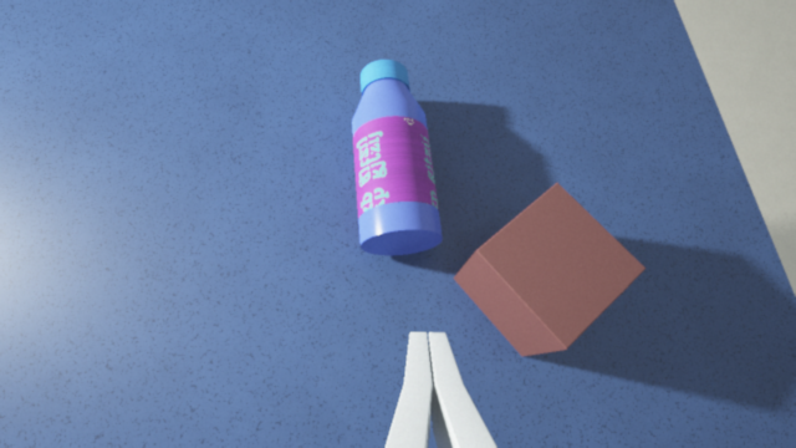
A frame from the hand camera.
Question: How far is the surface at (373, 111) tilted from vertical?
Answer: 63°.

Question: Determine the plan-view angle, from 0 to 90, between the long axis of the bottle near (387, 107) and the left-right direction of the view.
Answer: 85°.

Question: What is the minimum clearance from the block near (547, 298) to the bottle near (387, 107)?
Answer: 2 cm.

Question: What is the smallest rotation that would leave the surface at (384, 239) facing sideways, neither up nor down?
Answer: 0°.

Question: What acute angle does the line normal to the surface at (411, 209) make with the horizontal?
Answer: 78°.

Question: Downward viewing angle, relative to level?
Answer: 69°.

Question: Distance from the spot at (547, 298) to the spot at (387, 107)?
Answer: 13 cm.

